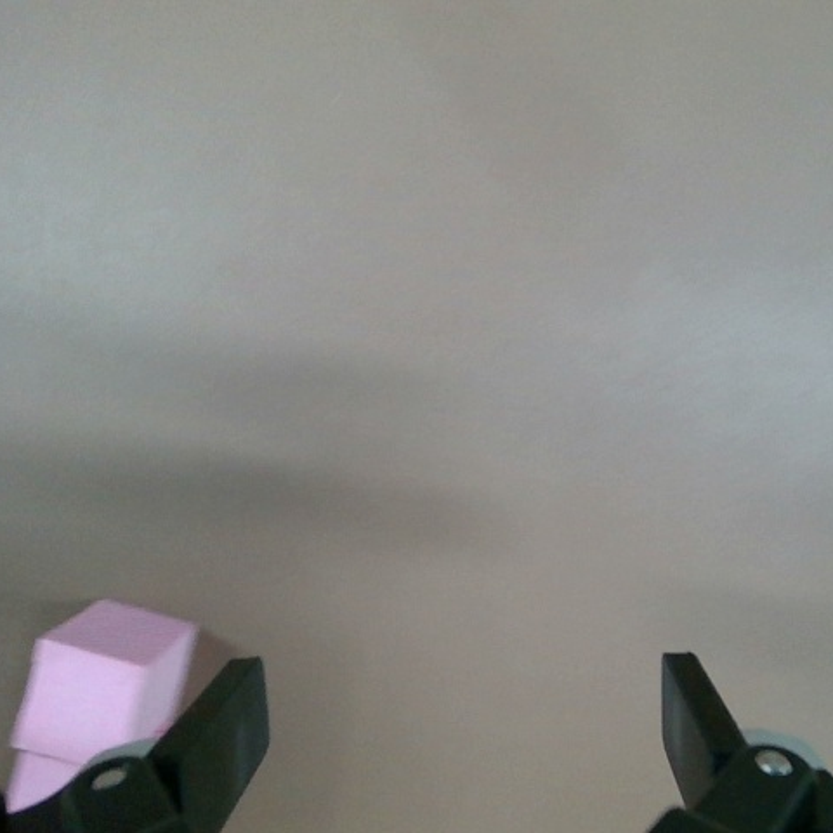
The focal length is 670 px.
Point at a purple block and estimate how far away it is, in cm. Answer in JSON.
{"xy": [108, 675], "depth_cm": 34.7}
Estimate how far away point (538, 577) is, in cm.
41.7
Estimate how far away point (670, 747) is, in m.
0.139
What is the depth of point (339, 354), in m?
0.403
